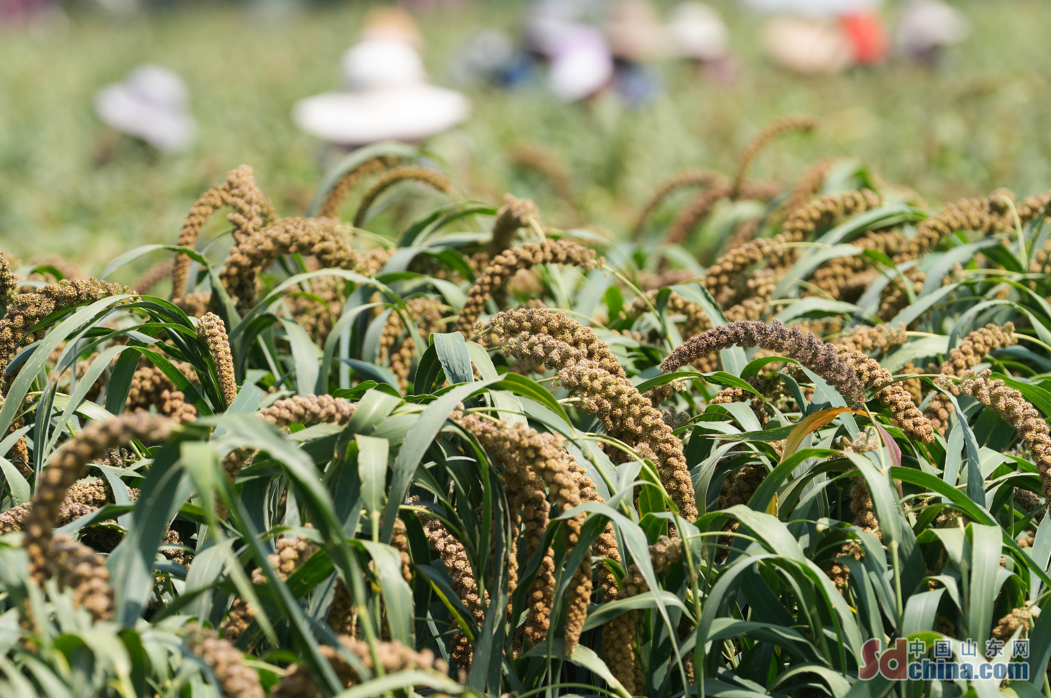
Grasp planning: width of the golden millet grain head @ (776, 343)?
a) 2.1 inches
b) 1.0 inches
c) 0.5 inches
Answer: b
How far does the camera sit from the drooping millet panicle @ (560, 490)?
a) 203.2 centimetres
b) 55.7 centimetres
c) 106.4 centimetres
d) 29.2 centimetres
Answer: c
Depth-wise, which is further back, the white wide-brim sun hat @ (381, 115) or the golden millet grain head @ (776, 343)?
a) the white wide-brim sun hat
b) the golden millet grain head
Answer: a
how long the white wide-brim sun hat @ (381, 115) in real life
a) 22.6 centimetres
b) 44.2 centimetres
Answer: b
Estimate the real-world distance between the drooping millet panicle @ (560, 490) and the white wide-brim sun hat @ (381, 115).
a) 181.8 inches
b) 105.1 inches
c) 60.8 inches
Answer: b
